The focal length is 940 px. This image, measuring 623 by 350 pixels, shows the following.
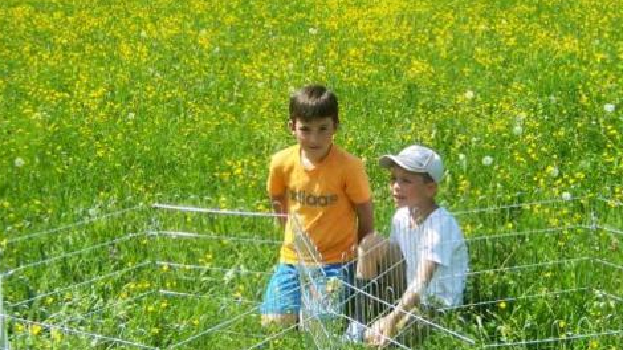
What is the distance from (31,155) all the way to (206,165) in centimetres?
120

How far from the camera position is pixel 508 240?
14.3 feet

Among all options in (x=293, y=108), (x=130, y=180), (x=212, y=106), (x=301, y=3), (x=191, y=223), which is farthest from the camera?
(x=301, y=3)

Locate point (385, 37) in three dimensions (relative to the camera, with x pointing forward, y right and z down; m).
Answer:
(9.18, 0.72, -1.35)

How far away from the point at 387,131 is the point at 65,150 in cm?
219

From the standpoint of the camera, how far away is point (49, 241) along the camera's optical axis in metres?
4.82

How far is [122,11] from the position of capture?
12106 mm

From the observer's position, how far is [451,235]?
381 centimetres

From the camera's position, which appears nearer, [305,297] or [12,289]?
[305,297]

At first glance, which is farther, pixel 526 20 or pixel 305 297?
pixel 526 20

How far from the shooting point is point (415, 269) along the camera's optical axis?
3914 millimetres

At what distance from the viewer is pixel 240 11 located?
37.6 ft

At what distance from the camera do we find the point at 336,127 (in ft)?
13.8

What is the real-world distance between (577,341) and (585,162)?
78.6 inches

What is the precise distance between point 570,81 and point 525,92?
0.34 m

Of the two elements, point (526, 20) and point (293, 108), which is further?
point (526, 20)

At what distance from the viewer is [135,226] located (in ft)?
16.3

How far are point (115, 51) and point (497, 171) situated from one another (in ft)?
17.3

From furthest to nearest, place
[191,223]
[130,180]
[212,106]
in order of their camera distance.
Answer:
[212,106]
[130,180]
[191,223]

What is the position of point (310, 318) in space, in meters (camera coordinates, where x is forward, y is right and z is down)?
(3.48, 0.00, 0.54)

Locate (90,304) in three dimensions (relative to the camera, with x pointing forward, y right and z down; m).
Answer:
(4.14, -0.97, 0.57)

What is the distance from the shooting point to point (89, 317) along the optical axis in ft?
13.3

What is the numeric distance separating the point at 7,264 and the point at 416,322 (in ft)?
6.77
